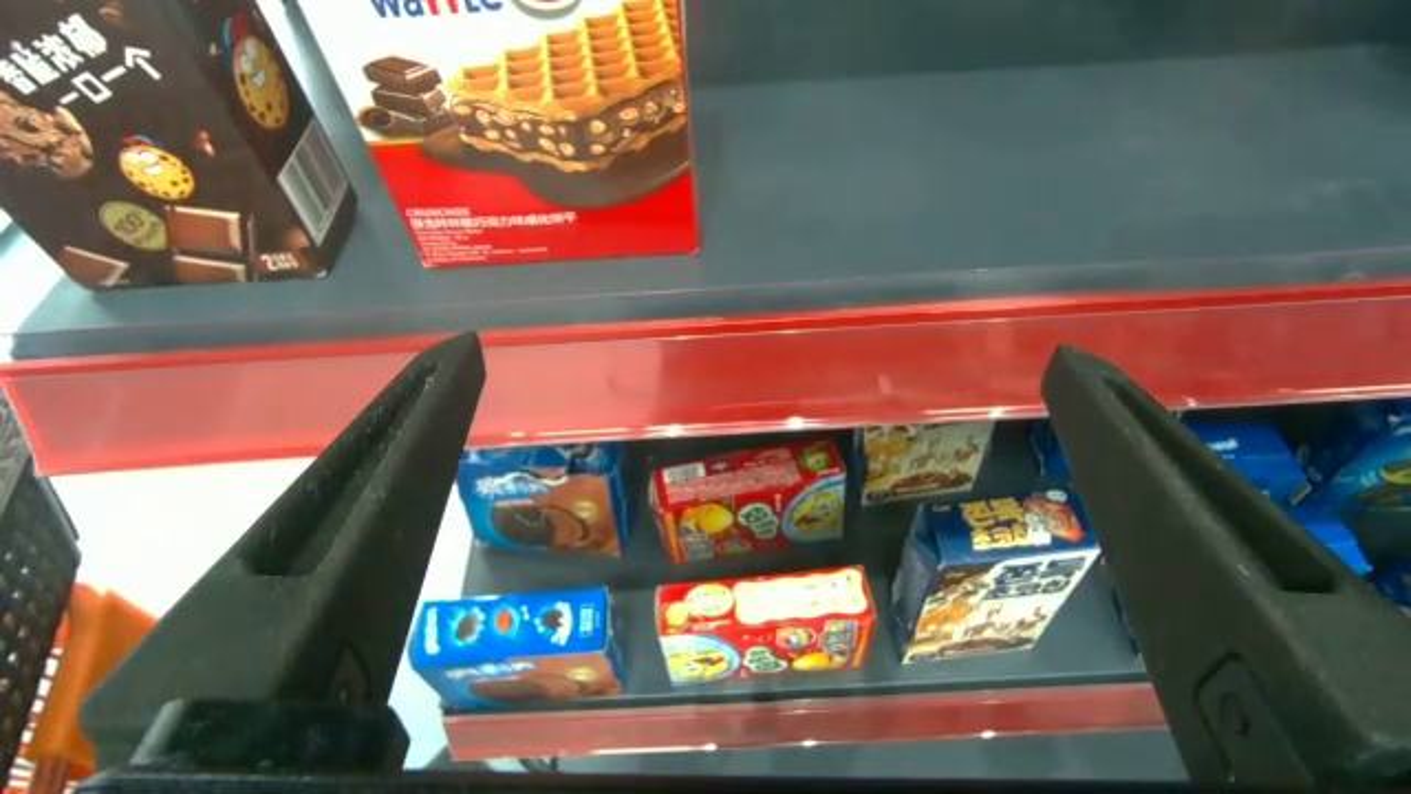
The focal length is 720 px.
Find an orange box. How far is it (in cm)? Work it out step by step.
Position in the image: (757, 627)
Edges: (661, 636), (876, 614)
Apparent size = sqrt((876 - 661)^2 + (636 - 614)^2) = 216 px
Actual size: about 14.5 cm
Distance = focal length * actual size / apparent size = 720 * 14.5 / 216 = 48.3 cm
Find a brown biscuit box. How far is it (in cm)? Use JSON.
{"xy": [173, 184], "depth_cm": 20.8}
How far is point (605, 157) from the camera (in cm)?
20.6
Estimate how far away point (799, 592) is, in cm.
48.9
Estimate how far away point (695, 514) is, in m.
0.547
